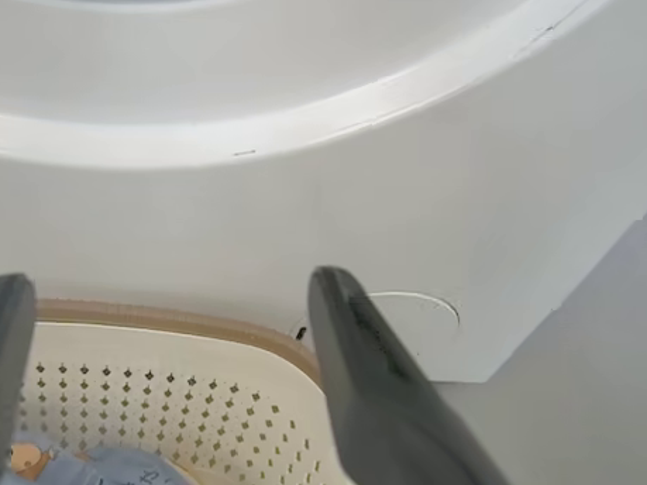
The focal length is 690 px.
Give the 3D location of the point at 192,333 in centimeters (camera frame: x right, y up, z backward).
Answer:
(-7.1, -4.9, -37.3)

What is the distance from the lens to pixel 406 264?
409 millimetres

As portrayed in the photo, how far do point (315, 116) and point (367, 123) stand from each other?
2.3 centimetres

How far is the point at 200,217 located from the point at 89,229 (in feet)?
0.19

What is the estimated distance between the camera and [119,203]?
1.069 ft

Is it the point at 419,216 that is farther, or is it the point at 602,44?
the point at 419,216

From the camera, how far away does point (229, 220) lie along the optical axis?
13.82 inches

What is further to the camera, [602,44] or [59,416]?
[59,416]

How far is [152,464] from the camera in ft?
1.30

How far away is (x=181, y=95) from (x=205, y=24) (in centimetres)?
3.7

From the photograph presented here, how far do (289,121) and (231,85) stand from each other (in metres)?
0.03

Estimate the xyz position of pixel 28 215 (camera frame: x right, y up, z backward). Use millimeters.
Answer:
(-144, 12, -323)

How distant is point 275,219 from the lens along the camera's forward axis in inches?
13.97

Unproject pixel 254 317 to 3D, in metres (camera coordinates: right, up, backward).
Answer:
(-0.044, -0.047, -0.438)

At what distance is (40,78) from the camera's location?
0.907 feet

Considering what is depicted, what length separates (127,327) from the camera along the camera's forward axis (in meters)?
0.36

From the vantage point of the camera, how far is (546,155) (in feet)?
1.14

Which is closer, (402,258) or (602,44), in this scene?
(602,44)

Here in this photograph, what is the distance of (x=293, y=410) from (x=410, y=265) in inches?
4.07

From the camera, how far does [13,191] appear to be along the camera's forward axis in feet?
1.01

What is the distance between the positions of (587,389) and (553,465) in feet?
0.25
